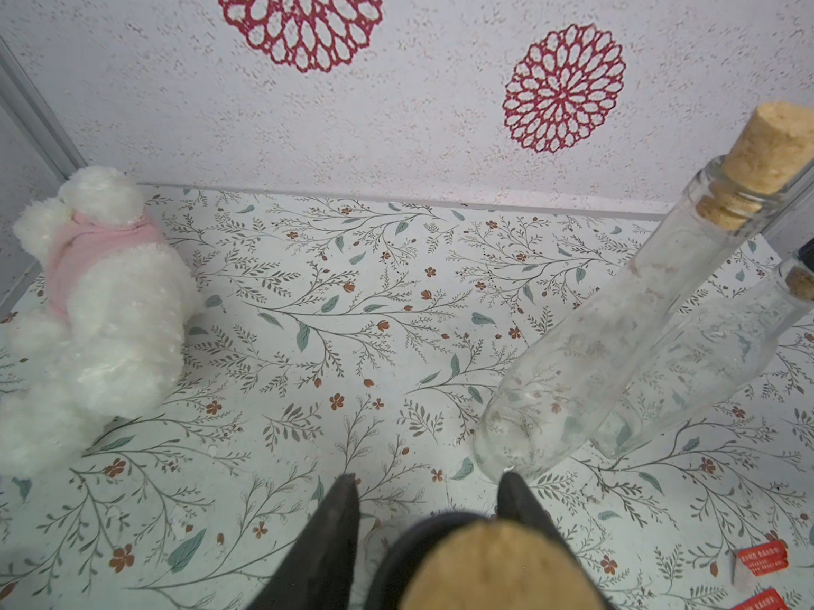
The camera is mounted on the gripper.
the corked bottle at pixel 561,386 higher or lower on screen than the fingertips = higher
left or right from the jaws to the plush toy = left
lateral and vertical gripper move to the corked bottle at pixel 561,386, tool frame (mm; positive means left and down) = [-84, 71]
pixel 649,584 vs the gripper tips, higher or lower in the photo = lower
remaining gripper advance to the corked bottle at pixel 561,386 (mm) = 119
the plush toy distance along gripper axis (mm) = 171
